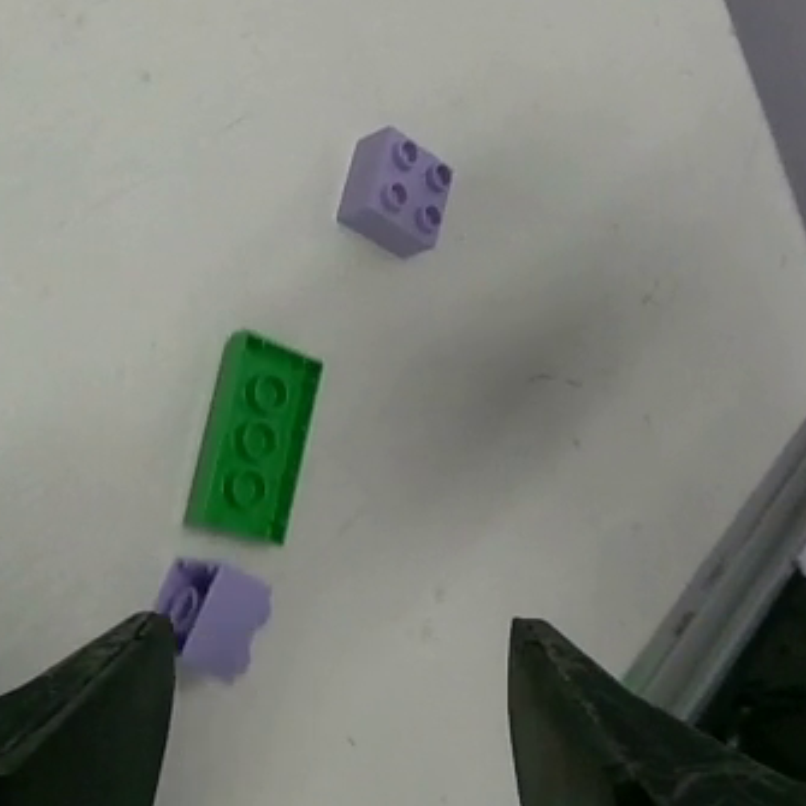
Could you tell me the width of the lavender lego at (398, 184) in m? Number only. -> 0.037
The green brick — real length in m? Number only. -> 0.063
